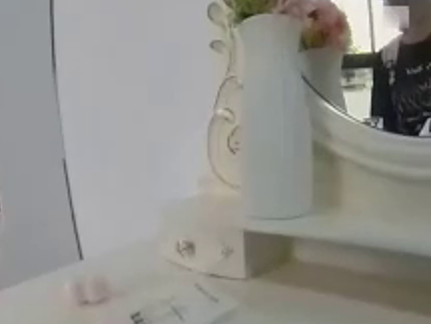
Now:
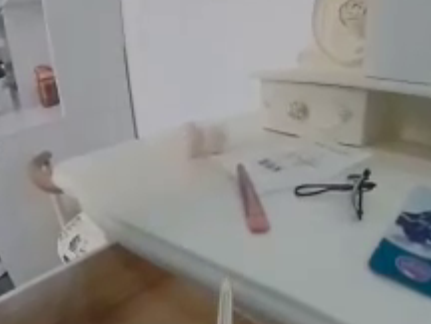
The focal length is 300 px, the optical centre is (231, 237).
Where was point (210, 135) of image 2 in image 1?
[91, 285]
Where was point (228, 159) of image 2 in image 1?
[105, 311]
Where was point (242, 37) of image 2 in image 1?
[155, 160]
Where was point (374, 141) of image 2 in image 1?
[260, 271]
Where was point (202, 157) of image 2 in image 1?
[86, 306]
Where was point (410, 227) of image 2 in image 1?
out of view
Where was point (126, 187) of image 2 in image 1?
out of view
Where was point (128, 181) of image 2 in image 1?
out of view
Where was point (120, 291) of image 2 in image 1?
out of view
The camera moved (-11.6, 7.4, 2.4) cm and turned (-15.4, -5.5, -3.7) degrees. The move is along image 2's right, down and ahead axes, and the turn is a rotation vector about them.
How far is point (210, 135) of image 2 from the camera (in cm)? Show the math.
Match in image 1: (91, 285)
Lens distortion: too large to triangulate
Depth ≈ 34.9 cm
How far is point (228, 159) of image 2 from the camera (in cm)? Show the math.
Match in image 1: (105, 311)
Lens distortion: too large to triangulate
Depth ≈ 34.2 cm
